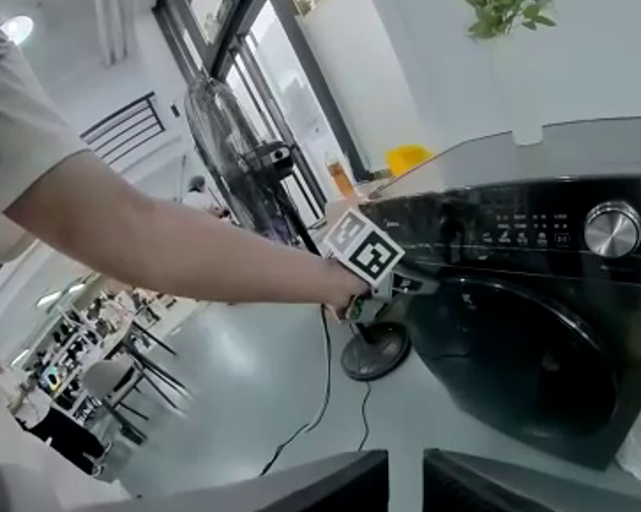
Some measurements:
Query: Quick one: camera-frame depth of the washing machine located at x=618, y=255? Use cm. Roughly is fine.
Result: about 18 centimetres
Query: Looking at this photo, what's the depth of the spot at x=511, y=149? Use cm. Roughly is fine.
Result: about 43 centimetres
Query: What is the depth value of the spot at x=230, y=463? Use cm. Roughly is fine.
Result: about 128 centimetres
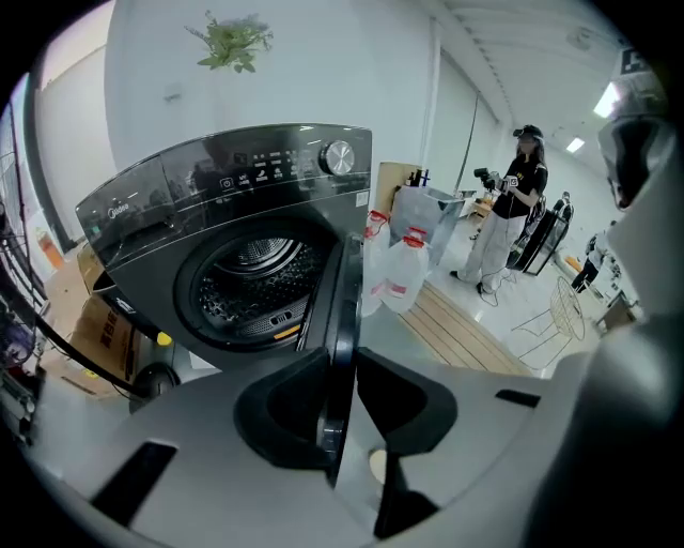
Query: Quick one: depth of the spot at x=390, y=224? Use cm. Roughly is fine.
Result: about 160 centimetres
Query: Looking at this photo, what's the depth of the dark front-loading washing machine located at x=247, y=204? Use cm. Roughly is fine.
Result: about 23 centimetres
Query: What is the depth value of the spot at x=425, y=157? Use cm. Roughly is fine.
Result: about 135 centimetres
